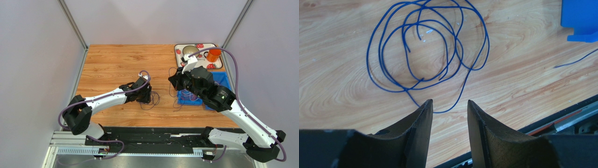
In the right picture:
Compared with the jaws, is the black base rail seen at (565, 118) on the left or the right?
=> My answer: right.
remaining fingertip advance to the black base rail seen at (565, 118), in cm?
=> Around 6.9 cm to go.
